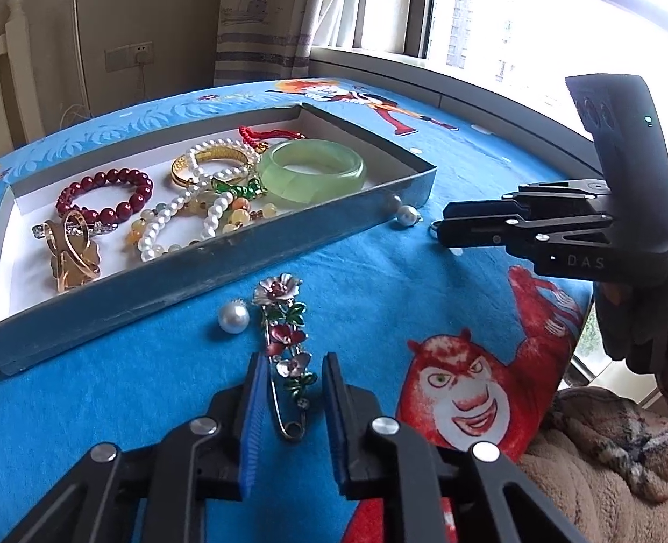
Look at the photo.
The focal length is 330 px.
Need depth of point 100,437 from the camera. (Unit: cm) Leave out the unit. 9.2
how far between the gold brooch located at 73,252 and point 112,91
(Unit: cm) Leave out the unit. 113.3
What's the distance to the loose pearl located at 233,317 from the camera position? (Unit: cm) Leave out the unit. 13.5
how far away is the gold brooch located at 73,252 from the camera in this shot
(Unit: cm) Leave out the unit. 11.9
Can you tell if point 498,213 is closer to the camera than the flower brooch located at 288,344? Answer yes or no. no
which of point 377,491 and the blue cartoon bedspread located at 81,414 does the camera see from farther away blue cartoon bedspread located at 81,414
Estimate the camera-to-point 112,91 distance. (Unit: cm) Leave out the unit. 83.2
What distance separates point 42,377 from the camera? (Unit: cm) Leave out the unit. 10.1
